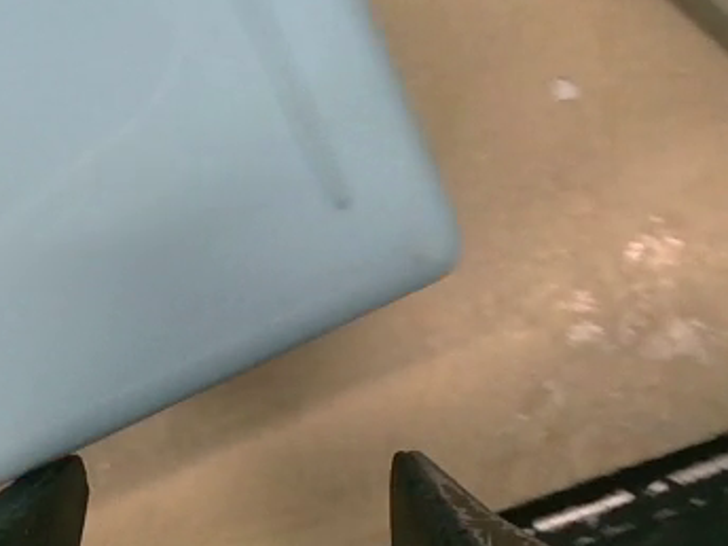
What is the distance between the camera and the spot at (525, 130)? It's about 201 mm away.
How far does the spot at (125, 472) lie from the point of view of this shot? Estimated at 205 mm.
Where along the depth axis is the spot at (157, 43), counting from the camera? 110 mm or so.
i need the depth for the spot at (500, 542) Approximately 99 mm.
